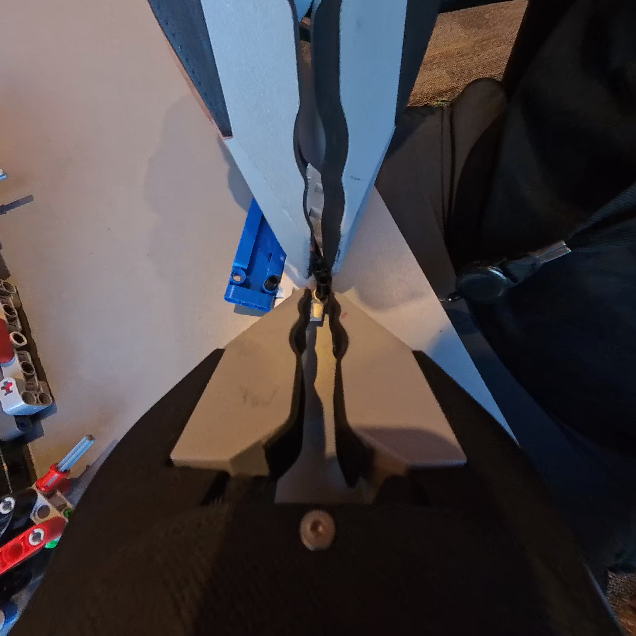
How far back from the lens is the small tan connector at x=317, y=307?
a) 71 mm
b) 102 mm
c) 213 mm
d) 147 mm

d

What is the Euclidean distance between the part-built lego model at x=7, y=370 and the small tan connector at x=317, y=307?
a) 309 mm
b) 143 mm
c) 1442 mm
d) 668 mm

b

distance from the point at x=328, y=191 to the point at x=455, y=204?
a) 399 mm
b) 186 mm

b

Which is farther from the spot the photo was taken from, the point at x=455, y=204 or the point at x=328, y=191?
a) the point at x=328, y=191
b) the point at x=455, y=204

b

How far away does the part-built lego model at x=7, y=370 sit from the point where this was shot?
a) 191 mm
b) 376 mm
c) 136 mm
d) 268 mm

c

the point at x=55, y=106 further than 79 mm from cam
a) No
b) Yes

b

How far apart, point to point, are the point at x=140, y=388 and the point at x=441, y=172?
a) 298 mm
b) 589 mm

a

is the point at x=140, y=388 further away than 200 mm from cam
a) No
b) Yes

a

